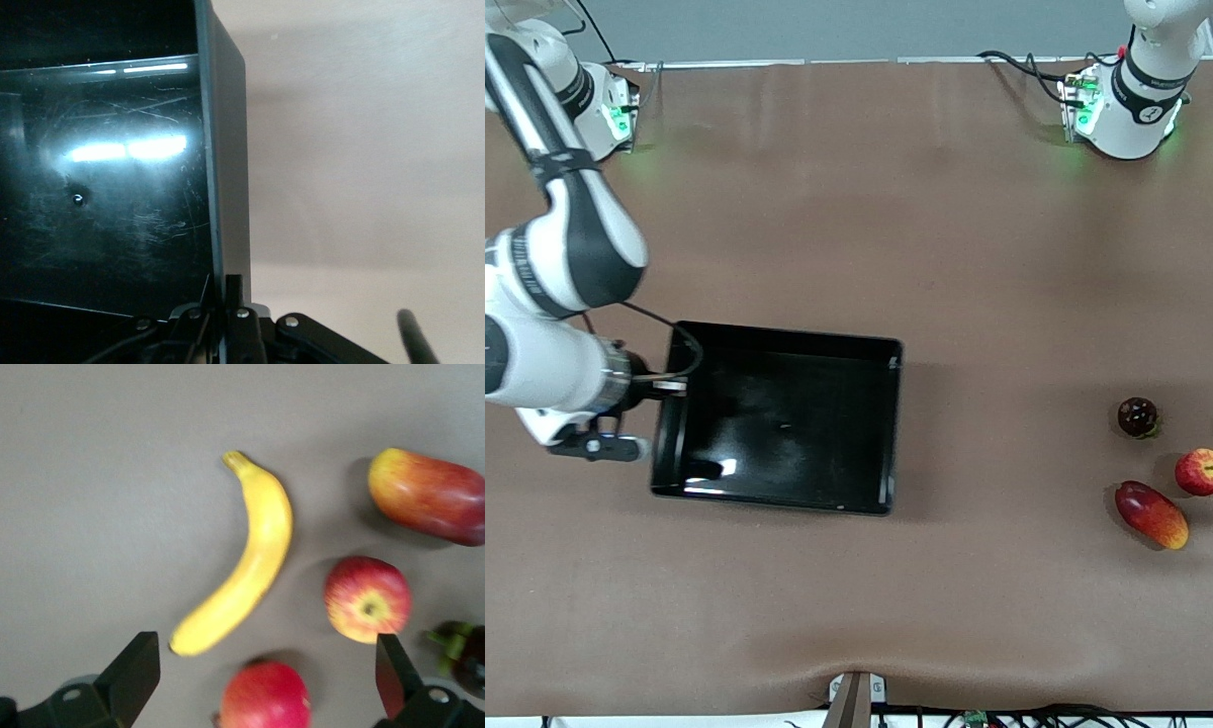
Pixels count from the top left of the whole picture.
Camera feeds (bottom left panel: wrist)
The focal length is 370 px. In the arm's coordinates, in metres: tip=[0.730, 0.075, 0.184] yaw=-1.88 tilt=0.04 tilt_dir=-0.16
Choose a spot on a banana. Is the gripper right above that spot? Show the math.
Banana: pixel (245, 561)
Where the gripper would land: (281, 568)
Gap right in the image ≈ -0.031 m
Gap up in the image ≈ 0.013 m
Image right, in the arm's axes = (cos(yaw), sin(yaw)) = (cos(-1.88), sin(-1.88)) = (-0.304, -0.953)
Image up, in the arm's axes = (-sin(yaw), cos(yaw)) = (0.953, -0.304)
Move = gap right * image right + gap up * image up = -0.031 * (-0.304, -0.953) + 0.013 * (0.953, -0.304) = (0.022, 0.026) m
New position = tip + move = (0.730, 0.075) + (0.022, 0.026) = (0.752, 0.101) m
Length of the move = sqrt(0.022^2 + 0.026^2) = 0.034 m
Lined up (within 0.02 m)? 0.034 >= 0.02, so no
